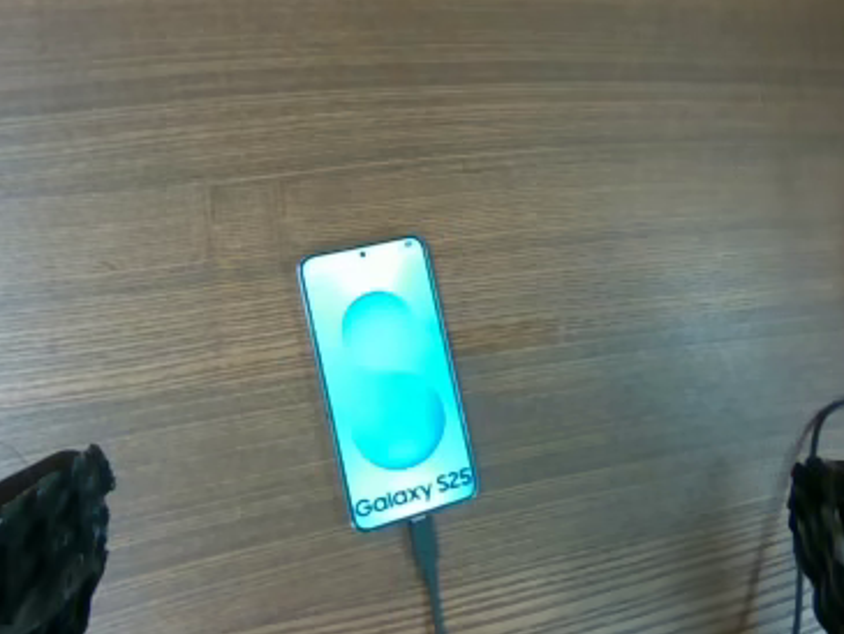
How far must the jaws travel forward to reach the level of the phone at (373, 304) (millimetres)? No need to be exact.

approx. 270 millimetres

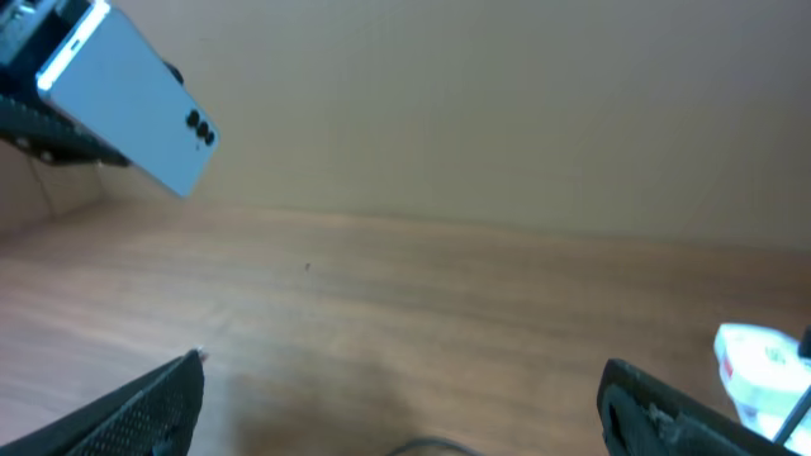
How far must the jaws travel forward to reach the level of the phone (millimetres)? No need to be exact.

approx. 193 millimetres

